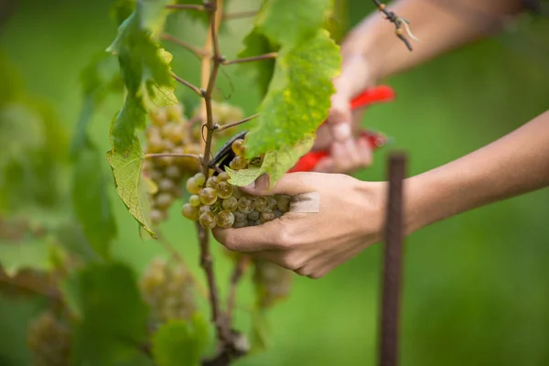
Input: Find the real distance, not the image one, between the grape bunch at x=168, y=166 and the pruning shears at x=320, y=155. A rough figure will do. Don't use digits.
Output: One hundred eighty millimetres
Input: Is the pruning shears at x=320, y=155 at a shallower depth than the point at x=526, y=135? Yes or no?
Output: No
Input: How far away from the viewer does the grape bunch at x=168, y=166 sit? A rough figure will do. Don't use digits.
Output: Nine hundred fifty-eight millimetres
